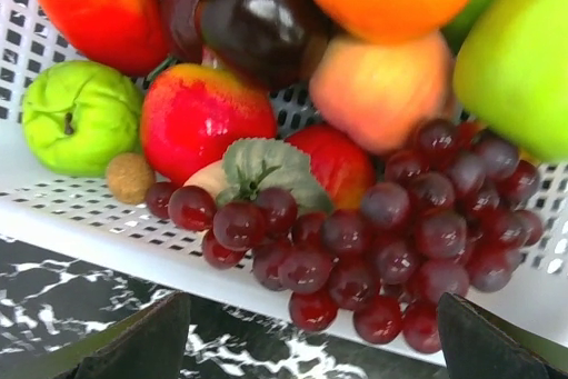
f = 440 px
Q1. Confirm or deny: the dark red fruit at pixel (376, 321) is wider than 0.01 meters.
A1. Yes

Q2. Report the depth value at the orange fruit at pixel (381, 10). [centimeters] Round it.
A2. ~16 centimeters

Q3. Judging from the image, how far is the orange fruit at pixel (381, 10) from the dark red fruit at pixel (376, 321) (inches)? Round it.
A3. ~5 inches

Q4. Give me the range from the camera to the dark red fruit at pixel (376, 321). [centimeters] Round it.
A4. ~17 centimeters

